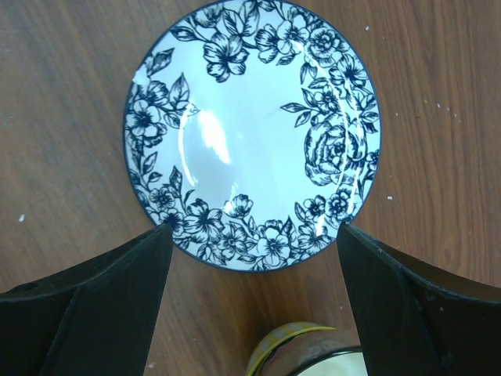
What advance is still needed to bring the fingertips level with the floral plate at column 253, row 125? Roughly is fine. Around 5 in.
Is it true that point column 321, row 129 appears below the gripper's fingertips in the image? No.
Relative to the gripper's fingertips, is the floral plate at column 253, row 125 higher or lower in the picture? Higher.
